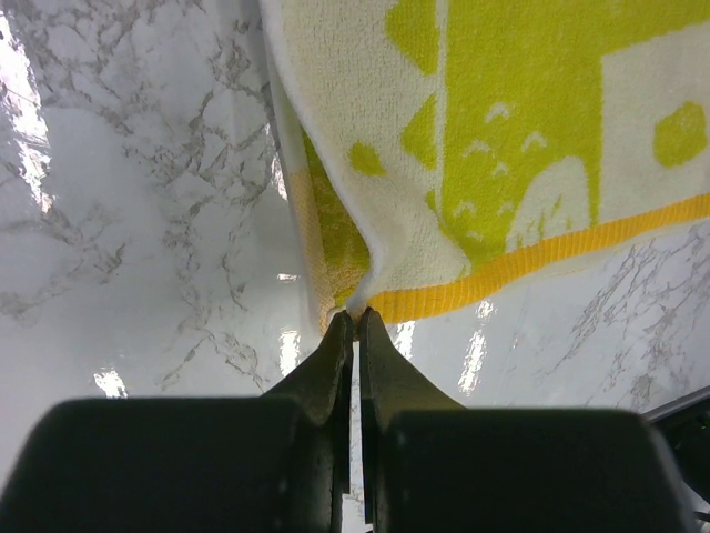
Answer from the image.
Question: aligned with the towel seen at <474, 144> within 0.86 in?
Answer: No

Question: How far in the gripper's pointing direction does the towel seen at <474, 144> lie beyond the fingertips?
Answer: 53 mm

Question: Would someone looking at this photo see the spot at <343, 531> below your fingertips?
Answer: Yes

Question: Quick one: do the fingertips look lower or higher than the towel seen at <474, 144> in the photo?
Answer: Lower

